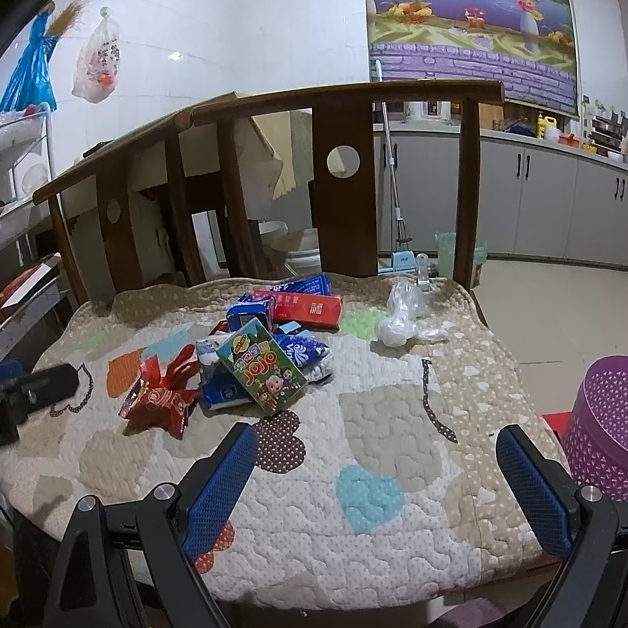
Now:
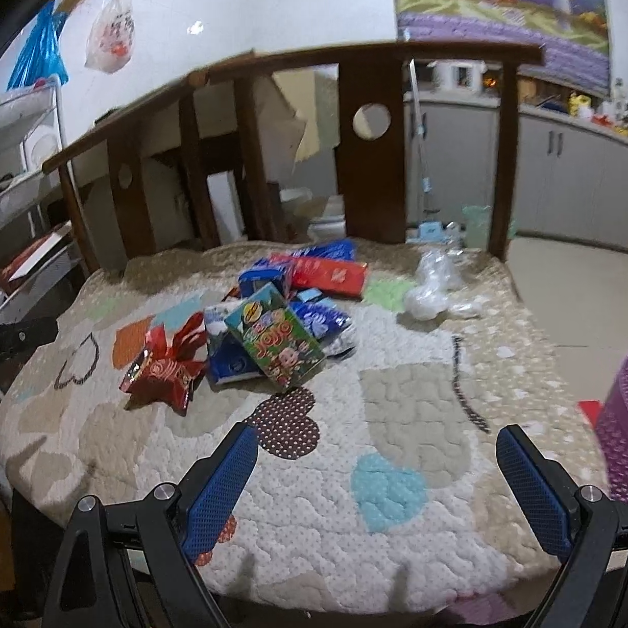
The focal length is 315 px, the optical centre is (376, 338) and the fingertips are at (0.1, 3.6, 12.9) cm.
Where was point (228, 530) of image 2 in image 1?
[227, 538]
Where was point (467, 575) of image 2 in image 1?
[446, 568]
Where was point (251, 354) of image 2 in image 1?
[241, 381]
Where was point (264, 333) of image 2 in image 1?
[252, 362]
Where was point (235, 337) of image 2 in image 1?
[226, 366]
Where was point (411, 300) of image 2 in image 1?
[383, 329]
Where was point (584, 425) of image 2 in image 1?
[546, 430]
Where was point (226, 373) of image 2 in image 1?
[218, 400]
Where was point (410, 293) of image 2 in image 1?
[382, 322]
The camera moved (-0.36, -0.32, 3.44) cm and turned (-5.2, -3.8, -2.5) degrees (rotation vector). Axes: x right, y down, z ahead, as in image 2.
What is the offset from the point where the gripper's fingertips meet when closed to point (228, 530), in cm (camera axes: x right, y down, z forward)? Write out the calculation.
Match in image 1: (227, 538)
Lens distortion: too large to triangulate
Estimated depth: about 17.9 cm
Right of the camera: about -10.8 cm
Down from the camera: about 14.0 cm
From the fingertips = (right, down, depth) - fingertips = (-10.8, 14.0, 17.9) - (0.1, 3.6, 12.9) = (-10.9, 10.4, 5.0) cm
Between the fingers? no
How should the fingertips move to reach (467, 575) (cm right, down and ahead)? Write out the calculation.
Match in image 1: (446, 568)
Lens distortion: too large to triangulate
Estimated depth: about 16.0 cm
Right of the camera: about 6.1 cm
Down from the camera: about 15.9 cm
From the fingertips = (right, down, depth) - fingertips = (6.1, 15.9, 16.0) - (0.1, 3.6, 12.9) = (6.0, 12.3, 3.1) cm
Between the fingers? no
